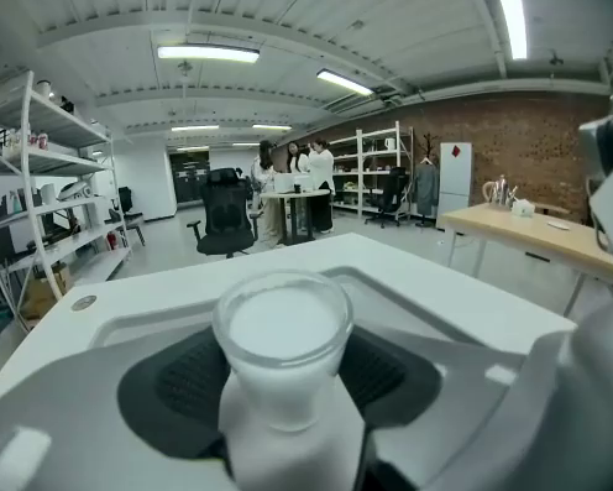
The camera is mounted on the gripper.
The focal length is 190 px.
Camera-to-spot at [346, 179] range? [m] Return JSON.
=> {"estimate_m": 3.91}
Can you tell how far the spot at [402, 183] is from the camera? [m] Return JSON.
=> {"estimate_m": 2.56}
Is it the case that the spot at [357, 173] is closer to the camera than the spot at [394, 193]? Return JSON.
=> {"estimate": false}
